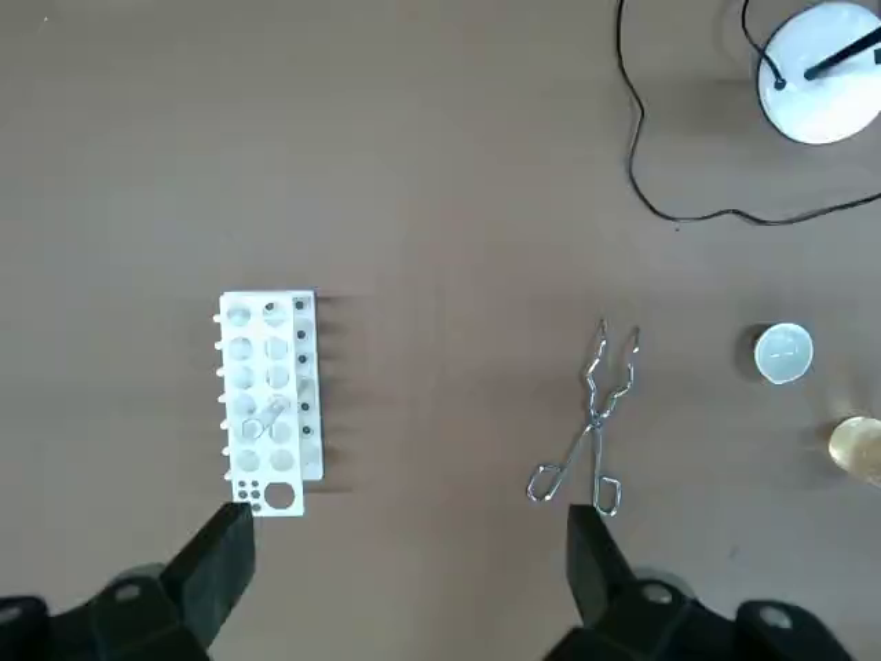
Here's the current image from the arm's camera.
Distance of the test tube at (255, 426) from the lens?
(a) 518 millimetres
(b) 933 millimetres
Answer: (a)
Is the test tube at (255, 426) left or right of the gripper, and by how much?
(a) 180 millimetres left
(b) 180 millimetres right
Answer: (a)
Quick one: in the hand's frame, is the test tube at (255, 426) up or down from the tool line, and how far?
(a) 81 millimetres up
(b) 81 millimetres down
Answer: (b)
